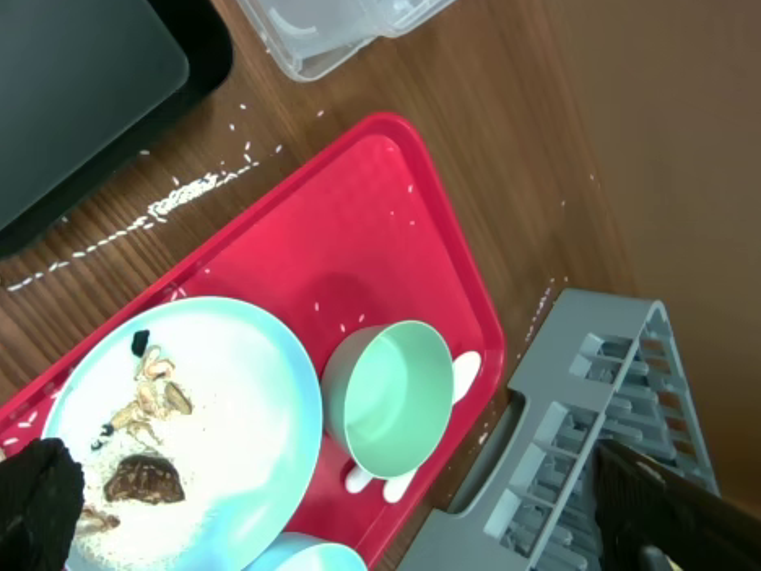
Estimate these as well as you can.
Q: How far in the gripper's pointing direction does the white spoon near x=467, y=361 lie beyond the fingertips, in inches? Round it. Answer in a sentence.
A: To be level with the white spoon near x=467, y=361, the gripper must still advance 13 in.
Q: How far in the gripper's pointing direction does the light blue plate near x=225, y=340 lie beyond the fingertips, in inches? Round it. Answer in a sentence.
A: To be level with the light blue plate near x=225, y=340, the gripper must still advance 9 in.
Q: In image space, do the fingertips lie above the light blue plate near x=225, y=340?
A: No.
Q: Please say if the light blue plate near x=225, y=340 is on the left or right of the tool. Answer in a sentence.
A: With the gripper as reference, the light blue plate near x=225, y=340 sits to the left.
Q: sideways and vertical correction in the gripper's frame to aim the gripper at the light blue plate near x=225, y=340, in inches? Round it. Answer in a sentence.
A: To center the light blue plate near x=225, y=340 on the tool axis, the gripper moves 3 in to the left and 4 in down.
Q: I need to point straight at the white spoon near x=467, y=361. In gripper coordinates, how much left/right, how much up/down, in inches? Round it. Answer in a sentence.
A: The in-plane displacement from the gripper axis to the white spoon near x=467, y=361 amounts to 5 in to the right and 9 in down.
